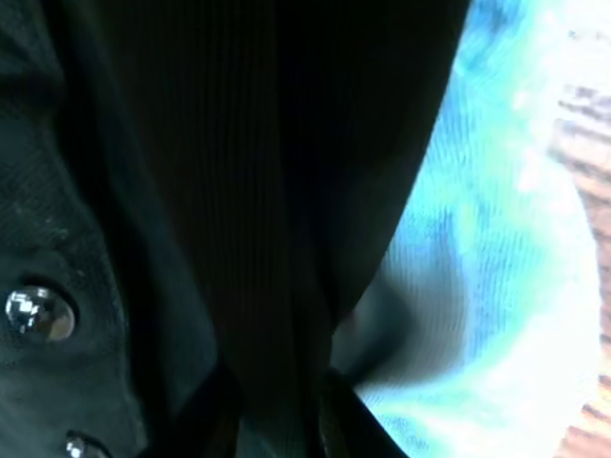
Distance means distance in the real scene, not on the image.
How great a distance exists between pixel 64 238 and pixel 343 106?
4.5 cm

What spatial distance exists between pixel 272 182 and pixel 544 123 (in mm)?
41

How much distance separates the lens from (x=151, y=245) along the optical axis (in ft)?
0.223

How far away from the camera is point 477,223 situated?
0.071 m

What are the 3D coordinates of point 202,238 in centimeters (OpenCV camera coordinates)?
(-1.5, 0.1, 6.0)

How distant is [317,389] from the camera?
7.7cm

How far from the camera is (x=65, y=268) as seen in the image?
6.5 centimetres

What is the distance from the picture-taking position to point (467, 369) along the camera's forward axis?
0.084 metres

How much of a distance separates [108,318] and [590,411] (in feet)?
0.328

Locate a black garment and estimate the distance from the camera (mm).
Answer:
(239, 192), 56 mm

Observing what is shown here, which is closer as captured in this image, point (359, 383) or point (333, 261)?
point (333, 261)

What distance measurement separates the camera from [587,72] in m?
0.064

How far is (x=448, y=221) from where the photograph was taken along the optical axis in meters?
0.071

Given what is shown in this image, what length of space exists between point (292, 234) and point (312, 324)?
0.059 feet

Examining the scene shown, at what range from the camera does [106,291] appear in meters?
0.067

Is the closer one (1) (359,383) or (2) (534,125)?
(2) (534,125)

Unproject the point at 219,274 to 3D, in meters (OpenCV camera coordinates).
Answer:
(-0.013, 0.007, 0.063)
